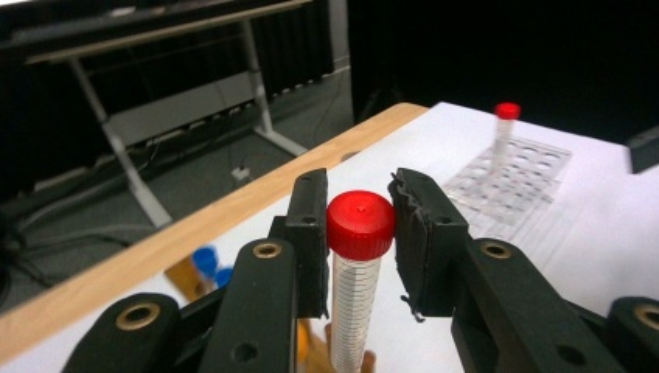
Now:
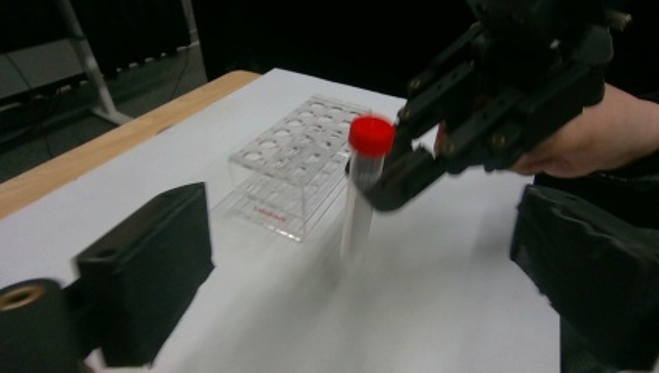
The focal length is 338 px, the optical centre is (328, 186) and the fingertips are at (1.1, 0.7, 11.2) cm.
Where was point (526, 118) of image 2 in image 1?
out of view
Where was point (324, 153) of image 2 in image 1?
[526, 193]
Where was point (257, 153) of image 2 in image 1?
[460, 188]
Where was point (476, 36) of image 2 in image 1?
out of view
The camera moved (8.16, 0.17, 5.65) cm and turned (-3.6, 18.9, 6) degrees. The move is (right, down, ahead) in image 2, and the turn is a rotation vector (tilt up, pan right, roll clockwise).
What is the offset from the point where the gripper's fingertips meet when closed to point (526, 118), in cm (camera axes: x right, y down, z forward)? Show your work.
In image 1: out of view, so can't triangulate
Estimated depth ≈ 15.5 cm
Right of the camera = (x - centre x) × depth / focal length = (526 - 328) × 15.5 / 338 = 9.1 cm
Down from the camera = (y - centre y) × depth / focal length = (118 - 186) × 15.5 / 338 = -3.1 cm
From the fingertips = (right, down, depth) - fingertips = (9.1, -3.1, 15.5) - (1.1, 0.7, 11.2) = (8.0, -3.8, 4.3) cm
Between the fingers? no
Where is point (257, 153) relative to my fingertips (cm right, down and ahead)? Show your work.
In image 1: (460, 188)
Lens distortion: small
Corrected for the turn = (460, 188) rotated by (3.6, -18.9, -6) degrees = (341, 160)
Shift in x = 341 - 257 = 84 px
Pixels from centre = 341 - 328 = 13 px
Depth = (focal length × move right - pixels from centre × move ahead) / shift = (338 × 8.16 - 13 × 5.65) / 84 = (2758.08 - 73.45) / 84 = 2684.63 / 84 = 32.0 cm
Right of the camera = (x - centre x) × depth / focal length = (257 - 328) × 32.0 / 338 = -6.7 cm
Down from the camera = (y - centre y) × depth / focal length = (153 - 186) × 32.0 / 338 = -3.1 cm
From the fingertips = (right, down, depth) - fingertips = (-6.7, -3.1, 32.0) - (1.1, 0.7, 11.2) = (-7.8, -3.8, 20.8) cm
Between the fingers? no
